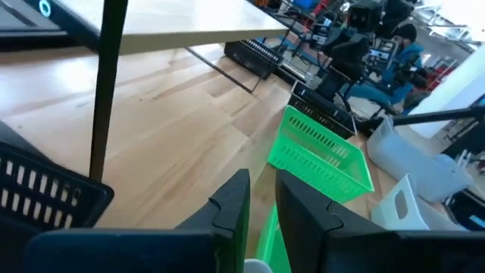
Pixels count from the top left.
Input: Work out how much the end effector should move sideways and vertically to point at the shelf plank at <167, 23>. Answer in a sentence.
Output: Depth aside, aligning with the shelf plank at <167, 23> needs a move of 6.1 cm left and 7.2 cm up.
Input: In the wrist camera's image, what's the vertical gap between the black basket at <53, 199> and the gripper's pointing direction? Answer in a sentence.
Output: In the tool frame, the black basket at <53, 199>'s up/down displacement from the approach line is 3.6 cm down.
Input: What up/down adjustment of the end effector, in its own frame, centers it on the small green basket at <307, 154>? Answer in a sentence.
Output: The gripper's vertical error to the small green basket at <307, 154>, expressed in its own frame, is 7.6 cm down.
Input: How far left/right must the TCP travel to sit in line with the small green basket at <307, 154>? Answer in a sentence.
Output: The TCP must translate sideways to align with the small green basket at <307, 154>, by 7.3 cm right.
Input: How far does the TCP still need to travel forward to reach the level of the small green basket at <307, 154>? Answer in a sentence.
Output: Projected onto the approach axis, the distance from the fingertips to the small green basket at <307, 154> comes to 20.6 cm.
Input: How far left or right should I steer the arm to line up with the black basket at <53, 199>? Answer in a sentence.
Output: To line the gripper up with the black basket at <53, 199>, it needs to move 13.5 cm left.
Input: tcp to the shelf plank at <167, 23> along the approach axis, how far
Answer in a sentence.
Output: The fingertips would come level with the shelf plank at <167, 23> after a forward move of 8.1 cm.
